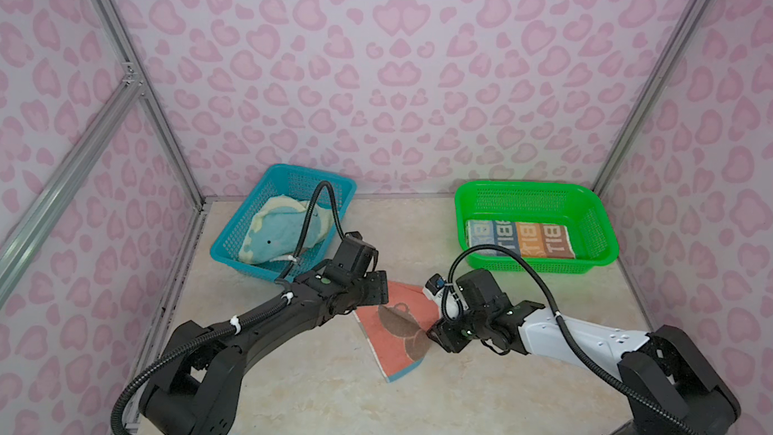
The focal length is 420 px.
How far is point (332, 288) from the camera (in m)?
0.652
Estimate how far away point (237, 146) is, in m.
1.126
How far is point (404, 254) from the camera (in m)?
1.103
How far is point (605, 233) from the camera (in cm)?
102.9
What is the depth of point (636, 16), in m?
0.880
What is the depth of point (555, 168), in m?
1.203
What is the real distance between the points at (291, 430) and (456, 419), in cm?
32.8
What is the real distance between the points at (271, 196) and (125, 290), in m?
0.417
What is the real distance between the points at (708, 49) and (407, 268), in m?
0.788
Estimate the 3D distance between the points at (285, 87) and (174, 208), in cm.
47.0
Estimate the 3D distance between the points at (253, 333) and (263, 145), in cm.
72.7
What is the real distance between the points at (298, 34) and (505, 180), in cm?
68.4
